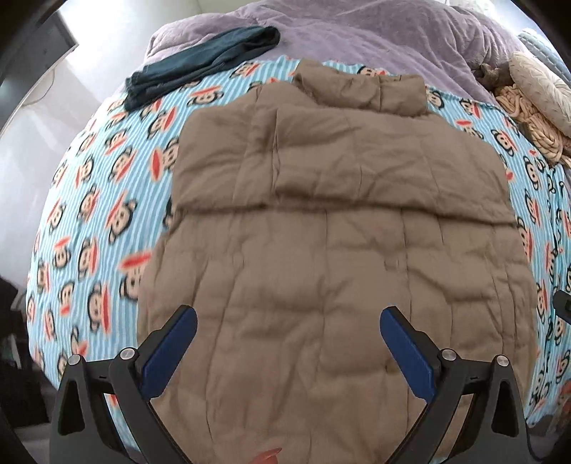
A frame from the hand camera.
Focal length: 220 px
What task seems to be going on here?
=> Folding clothes on a bed.
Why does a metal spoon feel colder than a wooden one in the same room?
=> Metal conducts heat away from your hand faster than wood does.
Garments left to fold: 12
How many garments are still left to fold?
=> There are 12 garments left to fold.
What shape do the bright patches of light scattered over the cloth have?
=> They look like small slanted diamonds or streaks.
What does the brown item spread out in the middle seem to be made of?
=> It seems to be made of a soft, thin woven fabric.
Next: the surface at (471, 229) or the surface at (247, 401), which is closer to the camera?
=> Closer: the surface at (247, 401)
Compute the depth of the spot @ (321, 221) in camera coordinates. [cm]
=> Estimated at 22.7 cm.
